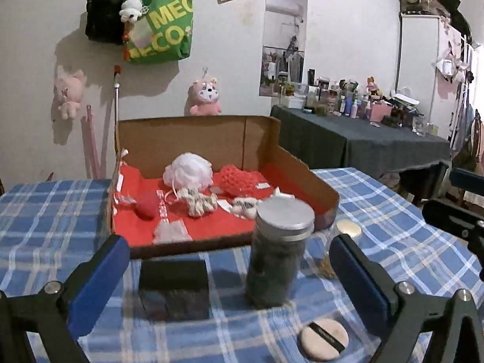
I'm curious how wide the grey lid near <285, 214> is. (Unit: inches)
~2.1 inches
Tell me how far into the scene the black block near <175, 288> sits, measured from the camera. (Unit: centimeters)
~20.2 centimeters
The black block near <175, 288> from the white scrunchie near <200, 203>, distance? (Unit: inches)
~8.3 inches
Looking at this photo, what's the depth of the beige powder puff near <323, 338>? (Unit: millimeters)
~196 millimeters
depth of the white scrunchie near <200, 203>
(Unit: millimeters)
~408 millimeters
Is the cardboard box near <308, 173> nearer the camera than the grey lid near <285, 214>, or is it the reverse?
the grey lid
